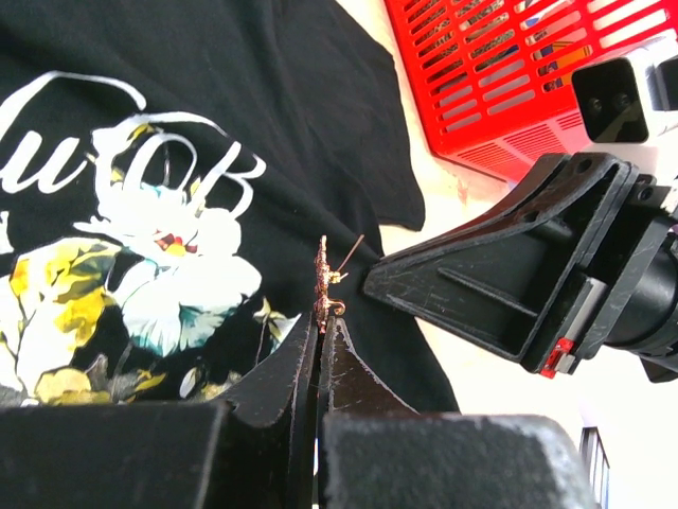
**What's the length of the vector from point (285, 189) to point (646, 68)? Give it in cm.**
About 16.8 centimetres apart.

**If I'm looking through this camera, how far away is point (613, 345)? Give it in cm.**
Its depth is about 21.0 centimetres.

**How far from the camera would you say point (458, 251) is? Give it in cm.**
Its depth is about 18.8 centimetres.

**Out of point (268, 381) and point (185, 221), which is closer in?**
Point (268, 381) is closer to the camera.

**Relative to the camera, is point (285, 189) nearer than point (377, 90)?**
Yes.

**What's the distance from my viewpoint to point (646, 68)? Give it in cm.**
That's 18.0 centimetres.

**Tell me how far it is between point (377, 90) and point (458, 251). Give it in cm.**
21.8 centimetres

